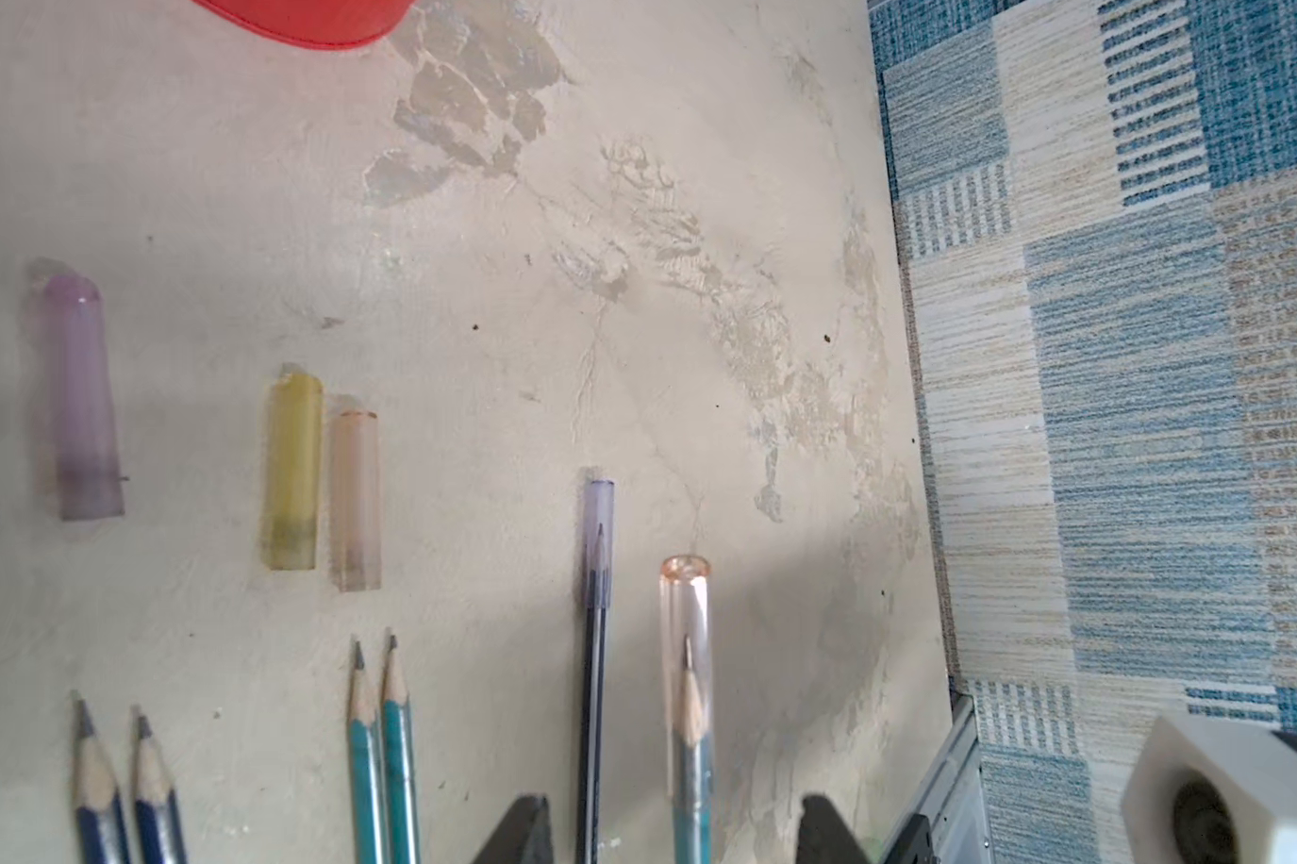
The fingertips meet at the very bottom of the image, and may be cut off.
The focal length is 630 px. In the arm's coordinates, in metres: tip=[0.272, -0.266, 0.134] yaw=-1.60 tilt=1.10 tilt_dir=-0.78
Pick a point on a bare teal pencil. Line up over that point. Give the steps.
Bare teal pencil: at (366, 768)
Where the gripper would land: (316, 749)
Gap right in the picture: about 0.013 m
Gap up in the picture: about -0.007 m
Picture right, in the arm's axes = (cos(yaw), sin(yaw)) = (cos(-1.60), sin(-1.60)) = (-0.029, -1.000)
Picture up, in the arm's axes = (-sin(yaw), cos(yaw)) = (1.000, -0.029)
Move = gap right * picture right + gap up * picture up = 0.013 * (-0.029, -1.000) + (-0.007) * (1.000, -0.029) = (-0.007, -0.013) m
Target = tip + move = (0.272, -0.266) + (-0.007, -0.013) = (0.265, -0.279) m
Distance to move = sqrt((-0.007)^2 + (-0.013)^2) = 0.015 m
Lined up before the move (within 0.02 m)? 0.015 < 0.02, so yes
